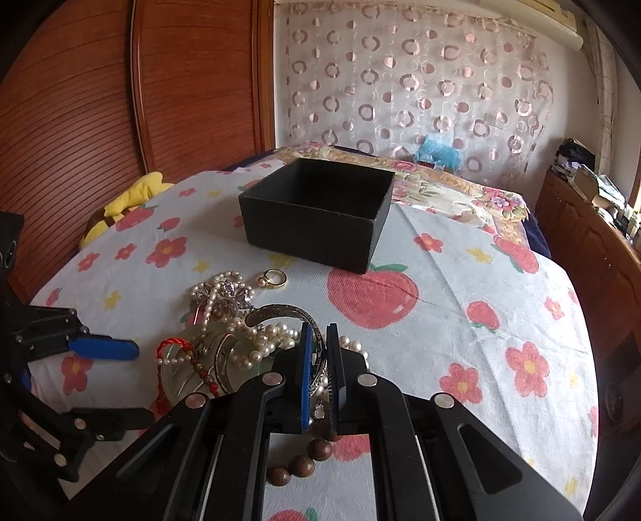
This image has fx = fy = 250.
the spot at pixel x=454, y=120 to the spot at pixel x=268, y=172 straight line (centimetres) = 155.6
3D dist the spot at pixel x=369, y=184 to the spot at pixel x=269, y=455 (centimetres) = 28.3
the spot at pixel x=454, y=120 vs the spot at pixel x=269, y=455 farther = spot at pixel x=454, y=120
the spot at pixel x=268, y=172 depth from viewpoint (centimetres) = 101.0
